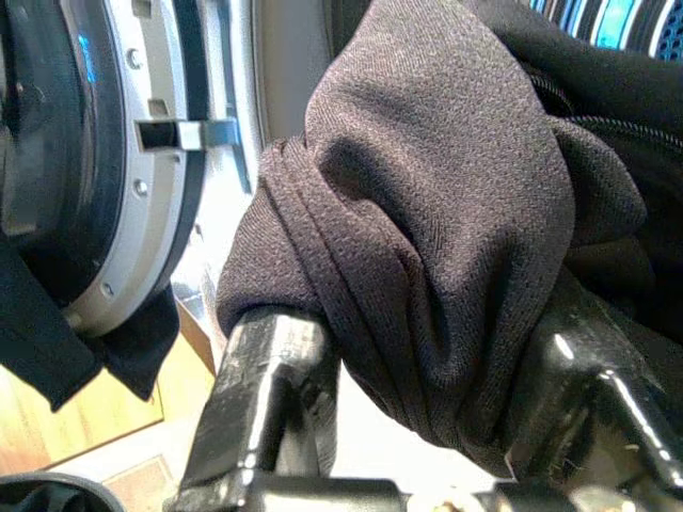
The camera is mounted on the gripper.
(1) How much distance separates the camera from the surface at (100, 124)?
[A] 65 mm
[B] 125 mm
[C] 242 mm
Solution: C
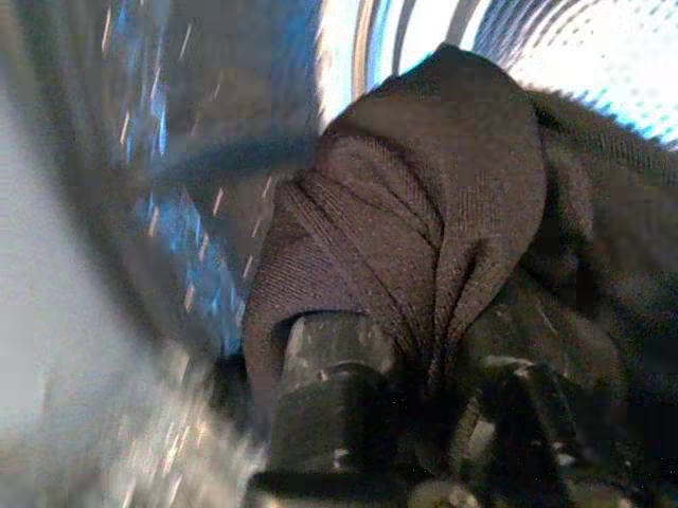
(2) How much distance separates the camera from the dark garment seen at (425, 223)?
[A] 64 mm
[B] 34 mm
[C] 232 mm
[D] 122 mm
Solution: A
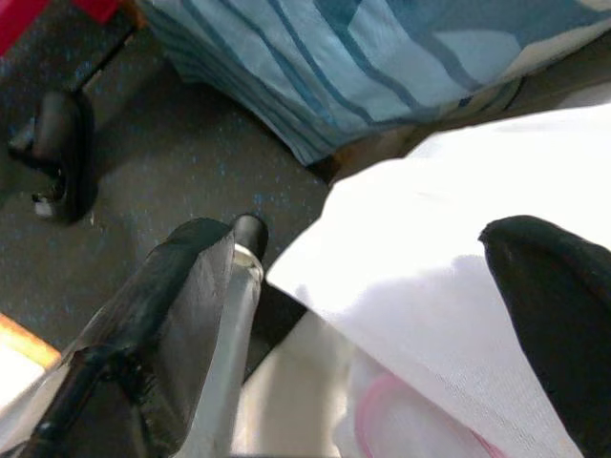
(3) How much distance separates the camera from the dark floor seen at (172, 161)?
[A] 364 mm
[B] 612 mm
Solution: B
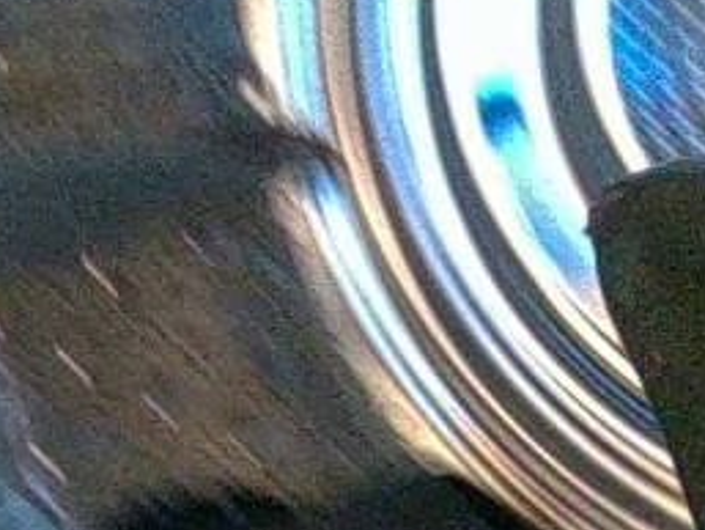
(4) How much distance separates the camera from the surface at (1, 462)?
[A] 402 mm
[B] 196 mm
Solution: A
